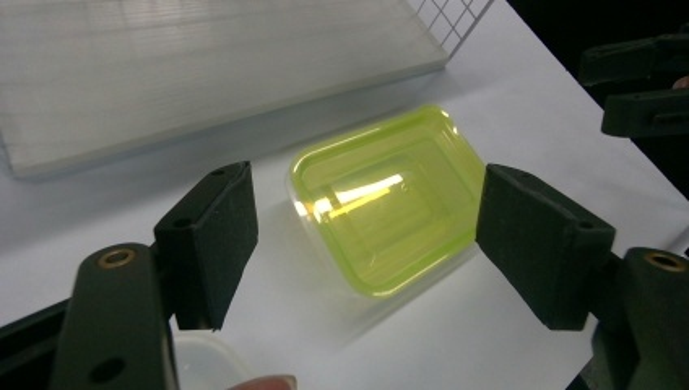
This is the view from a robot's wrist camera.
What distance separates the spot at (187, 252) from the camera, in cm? ~7.2 cm.
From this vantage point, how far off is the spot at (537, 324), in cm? ~29.3 cm.
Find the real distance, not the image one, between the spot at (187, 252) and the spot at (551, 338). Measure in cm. ~31.9 cm.
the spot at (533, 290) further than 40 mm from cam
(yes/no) Yes.
